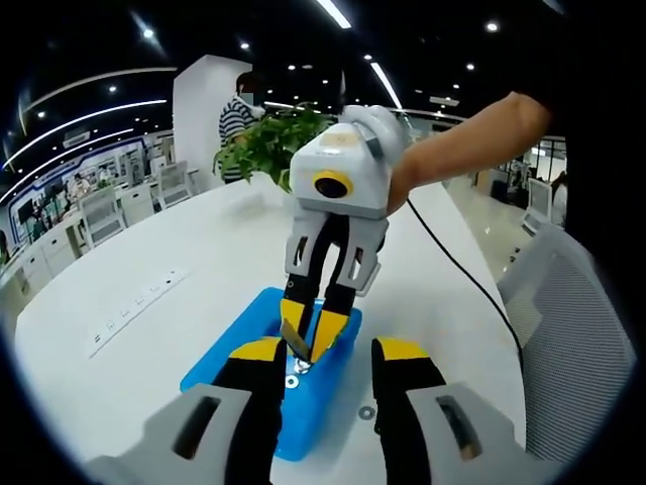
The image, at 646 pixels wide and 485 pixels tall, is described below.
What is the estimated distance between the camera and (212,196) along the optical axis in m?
0.888

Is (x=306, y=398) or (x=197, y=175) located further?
(x=197, y=175)

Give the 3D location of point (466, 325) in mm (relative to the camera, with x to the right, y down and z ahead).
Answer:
(198, 116, 243)

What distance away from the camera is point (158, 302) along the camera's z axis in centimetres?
27.6

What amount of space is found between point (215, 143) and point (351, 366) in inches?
121.34

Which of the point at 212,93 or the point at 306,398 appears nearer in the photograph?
the point at 306,398

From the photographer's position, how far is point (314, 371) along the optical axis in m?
0.201

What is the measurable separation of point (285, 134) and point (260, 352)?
561 mm

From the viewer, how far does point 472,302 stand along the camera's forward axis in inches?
11.06

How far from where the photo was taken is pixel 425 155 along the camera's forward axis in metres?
0.204

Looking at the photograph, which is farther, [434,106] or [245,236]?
[434,106]

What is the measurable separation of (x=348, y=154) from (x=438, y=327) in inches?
9.92

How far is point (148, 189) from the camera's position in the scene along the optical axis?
171.3cm

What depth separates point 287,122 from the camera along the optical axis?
580 mm

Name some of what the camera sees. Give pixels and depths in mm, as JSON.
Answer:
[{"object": "washer", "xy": [301, 366], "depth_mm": 204}]

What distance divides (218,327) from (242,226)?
13.99 inches

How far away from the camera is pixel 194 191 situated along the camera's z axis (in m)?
2.393

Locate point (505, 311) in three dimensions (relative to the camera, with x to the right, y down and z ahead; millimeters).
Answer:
(293, 111, 249)
